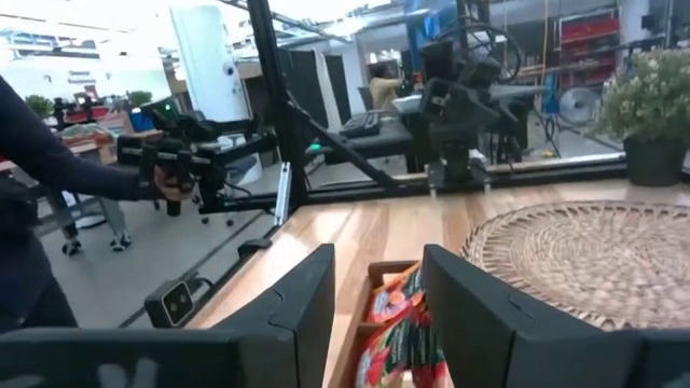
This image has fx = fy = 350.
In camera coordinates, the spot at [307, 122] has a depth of 77 cm.
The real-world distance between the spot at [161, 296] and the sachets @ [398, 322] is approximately 30 cm.
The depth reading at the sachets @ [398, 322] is 28 cm.
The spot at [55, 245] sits 357 cm from the camera.
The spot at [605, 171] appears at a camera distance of 67 cm.
